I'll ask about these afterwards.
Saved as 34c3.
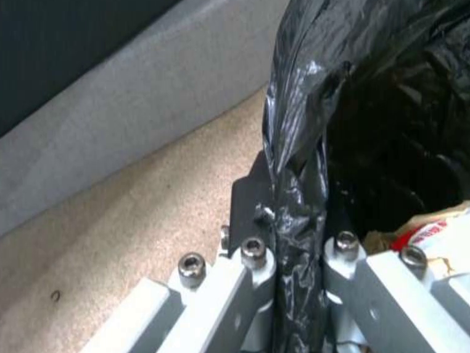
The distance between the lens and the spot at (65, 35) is 36.7cm.
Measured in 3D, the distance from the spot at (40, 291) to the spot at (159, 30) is 36.3cm.
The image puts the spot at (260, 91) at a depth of 58.8cm.
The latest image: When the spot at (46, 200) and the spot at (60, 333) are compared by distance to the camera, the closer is the spot at (60, 333).
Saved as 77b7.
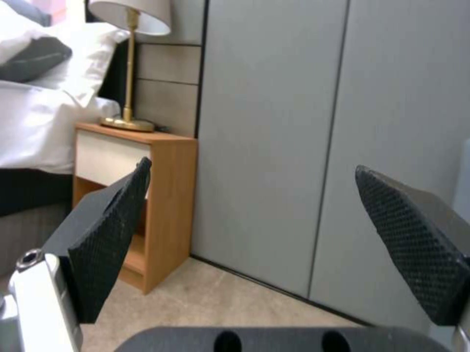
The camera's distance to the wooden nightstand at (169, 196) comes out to 92.7cm.
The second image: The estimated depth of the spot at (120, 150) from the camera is 84.5cm.
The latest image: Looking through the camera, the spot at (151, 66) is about 112.6cm away.
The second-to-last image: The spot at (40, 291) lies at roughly 48.4cm from the camera.
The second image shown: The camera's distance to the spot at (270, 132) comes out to 95.4cm.
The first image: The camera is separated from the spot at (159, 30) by 42.8cm.
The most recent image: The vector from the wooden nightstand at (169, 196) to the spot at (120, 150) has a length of 21.6cm.
